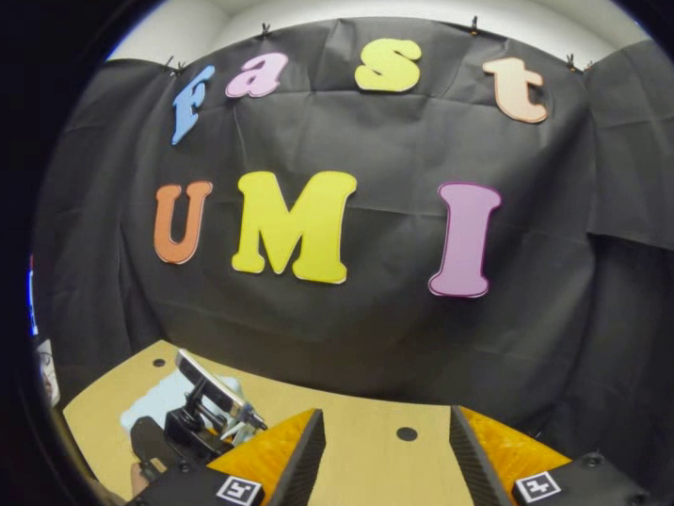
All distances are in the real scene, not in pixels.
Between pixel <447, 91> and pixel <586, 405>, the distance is 120.4cm.
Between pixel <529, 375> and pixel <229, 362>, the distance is 98.6cm.
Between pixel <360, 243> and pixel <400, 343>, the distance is 32.2cm.
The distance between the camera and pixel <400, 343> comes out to 74.9cm.
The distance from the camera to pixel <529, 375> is 69.1cm.
